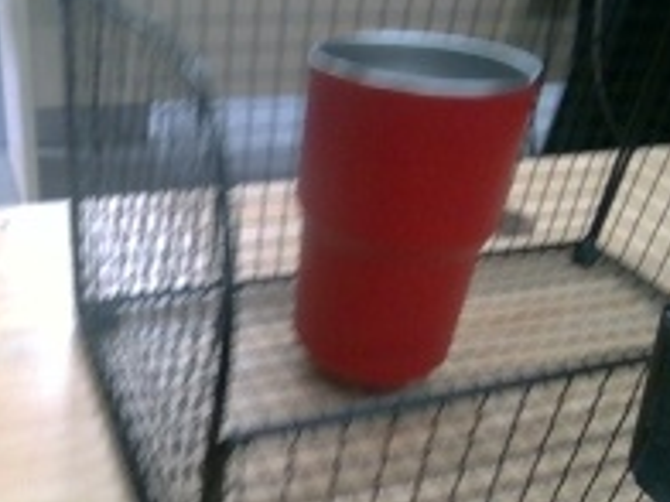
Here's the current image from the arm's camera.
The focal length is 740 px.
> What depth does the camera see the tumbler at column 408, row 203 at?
28.1 centimeters.
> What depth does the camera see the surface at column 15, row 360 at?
32.8 centimeters.
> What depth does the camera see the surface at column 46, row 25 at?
143.4 centimeters.
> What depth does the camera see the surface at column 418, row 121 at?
26.6 centimeters.
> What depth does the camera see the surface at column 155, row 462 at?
27.2 centimeters.
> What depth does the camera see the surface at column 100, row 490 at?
26.8 centimeters.
